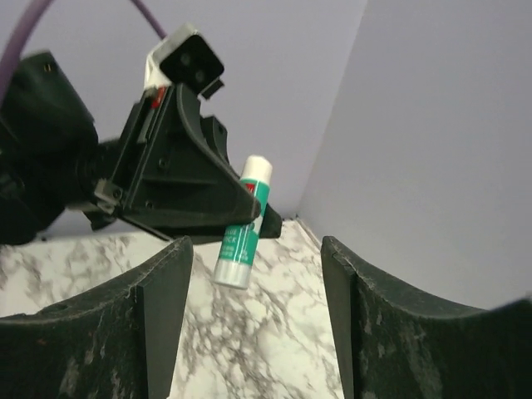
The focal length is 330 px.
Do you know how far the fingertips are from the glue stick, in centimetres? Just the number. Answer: 2.5
